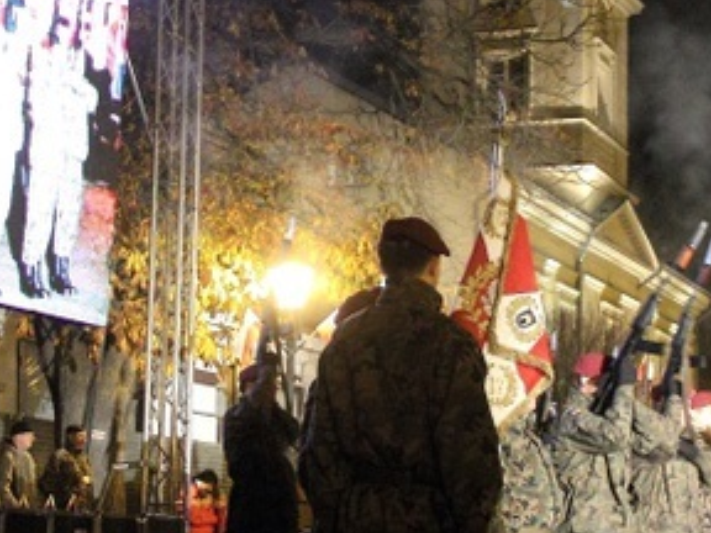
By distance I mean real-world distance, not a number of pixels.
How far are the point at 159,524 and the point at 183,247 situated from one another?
2.70 metres

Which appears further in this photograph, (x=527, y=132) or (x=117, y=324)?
(x=527, y=132)

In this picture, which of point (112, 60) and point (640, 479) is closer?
point (640, 479)

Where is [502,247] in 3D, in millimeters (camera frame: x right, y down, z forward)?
(932, -117, 11226)

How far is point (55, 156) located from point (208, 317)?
5.90 metres

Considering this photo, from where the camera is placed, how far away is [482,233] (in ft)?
38.7

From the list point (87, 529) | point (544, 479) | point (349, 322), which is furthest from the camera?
point (87, 529)

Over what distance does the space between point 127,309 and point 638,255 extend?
1184 inches

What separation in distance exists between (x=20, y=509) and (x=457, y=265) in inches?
905

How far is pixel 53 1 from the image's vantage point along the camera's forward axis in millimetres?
13275

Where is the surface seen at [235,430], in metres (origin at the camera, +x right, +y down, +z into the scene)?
(-0.66, 0.91, 9.81)

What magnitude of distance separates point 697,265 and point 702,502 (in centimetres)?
475

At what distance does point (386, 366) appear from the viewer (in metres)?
5.74

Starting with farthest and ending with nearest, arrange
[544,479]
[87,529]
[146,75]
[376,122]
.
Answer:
1. [376,122]
2. [146,75]
3. [87,529]
4. [544,479]

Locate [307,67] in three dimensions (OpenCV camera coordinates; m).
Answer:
(-0.54, -2.25, 20.17)

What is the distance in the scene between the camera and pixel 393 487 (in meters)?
5.64

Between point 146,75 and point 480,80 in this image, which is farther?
point 480,80

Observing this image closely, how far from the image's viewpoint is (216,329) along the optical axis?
19.4 meters

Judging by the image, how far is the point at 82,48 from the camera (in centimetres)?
1366

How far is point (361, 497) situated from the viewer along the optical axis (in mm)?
5660

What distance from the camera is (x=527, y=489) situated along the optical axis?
8560 mm

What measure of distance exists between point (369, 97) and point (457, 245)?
11.3 meters

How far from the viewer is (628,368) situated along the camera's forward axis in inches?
367
